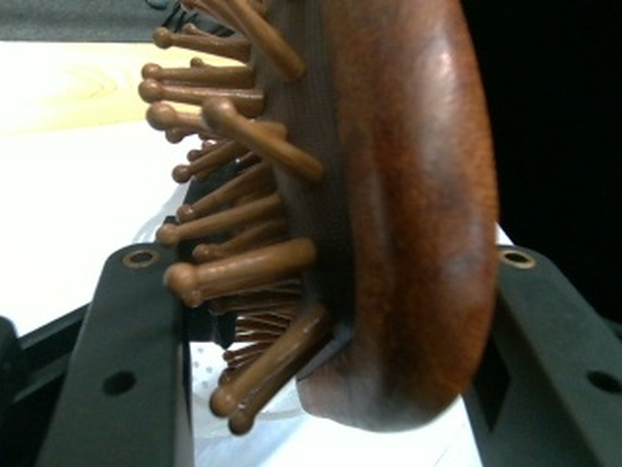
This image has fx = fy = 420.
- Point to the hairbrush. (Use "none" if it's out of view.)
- column 391, row 195
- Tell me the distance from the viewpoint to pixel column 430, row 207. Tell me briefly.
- Looks like 5.0 cm.
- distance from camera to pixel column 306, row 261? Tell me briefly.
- 7.2 cm.
